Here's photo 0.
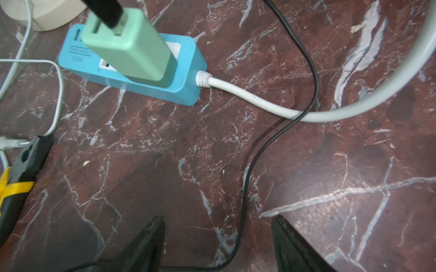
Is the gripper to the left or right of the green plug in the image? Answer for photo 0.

Right

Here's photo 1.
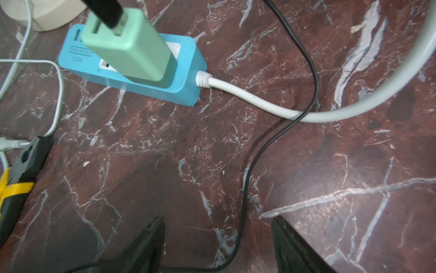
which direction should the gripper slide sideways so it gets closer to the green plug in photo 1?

Left

